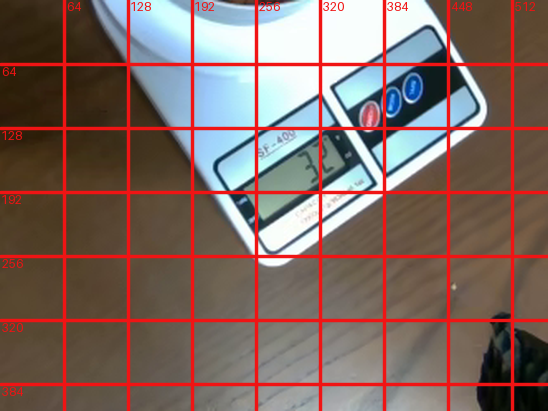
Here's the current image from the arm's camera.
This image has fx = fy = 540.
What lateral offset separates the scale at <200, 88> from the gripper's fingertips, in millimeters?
left 17 millimetres
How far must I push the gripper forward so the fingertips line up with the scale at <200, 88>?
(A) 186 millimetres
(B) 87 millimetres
(A)
